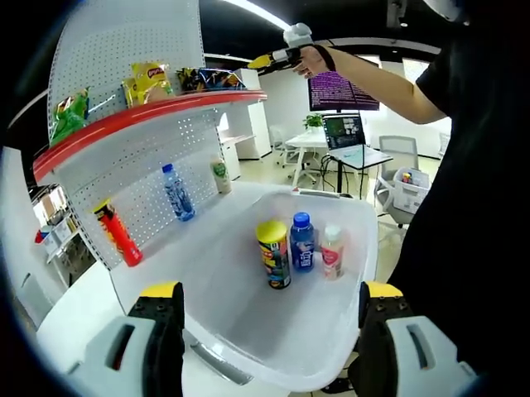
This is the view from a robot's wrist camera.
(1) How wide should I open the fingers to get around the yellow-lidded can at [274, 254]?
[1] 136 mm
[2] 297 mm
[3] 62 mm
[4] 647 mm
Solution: 3
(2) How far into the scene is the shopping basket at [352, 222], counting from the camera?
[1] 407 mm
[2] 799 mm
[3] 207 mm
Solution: 1
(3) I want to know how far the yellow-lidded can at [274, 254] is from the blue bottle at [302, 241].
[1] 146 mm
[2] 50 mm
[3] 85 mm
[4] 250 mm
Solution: 3
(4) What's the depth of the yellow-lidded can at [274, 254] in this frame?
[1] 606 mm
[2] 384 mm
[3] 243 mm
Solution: 2
